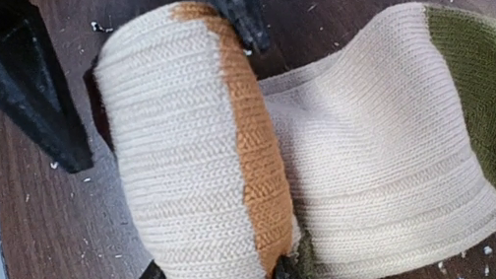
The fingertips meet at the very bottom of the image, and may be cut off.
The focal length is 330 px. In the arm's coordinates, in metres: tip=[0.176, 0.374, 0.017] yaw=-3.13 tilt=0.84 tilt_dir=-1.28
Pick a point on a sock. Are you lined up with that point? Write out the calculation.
Sock: at (208, 192)
Spot straight below the gripper: (221, 274)
Offset right in the picture ≈ 0.006 m (as if seen from straight overhead; perspective puts the point's pixel left of the landing spot)
Offset up in the picture ≈ 0.023 m
Picture right, in the arm's axes = (cos(yaw), sin(yaw)) = (cos(-3.13), sin(-3.13)) = (-1.000, -0.012)
Picture up, in the arm's axes = (-sin(yaw), cos(yaw)) = (0.012, -1.000)
Move = offset right * picture right + offset up * picture up = 0.006 * (-1.000, -0.012) + 0.023 * (0.012, -1.000) = (-0.006, -0.023) m
Goal = tip + move = (0.176, 0.374) + (-0.006, -0.023) = (0.170, 0.351) m
Distance to move = sqrt((-0.006)^2 + (-0.023)^2) = 0.024 m
Lined up (within 0.02 m)? 0.024 >= 0.02, so no
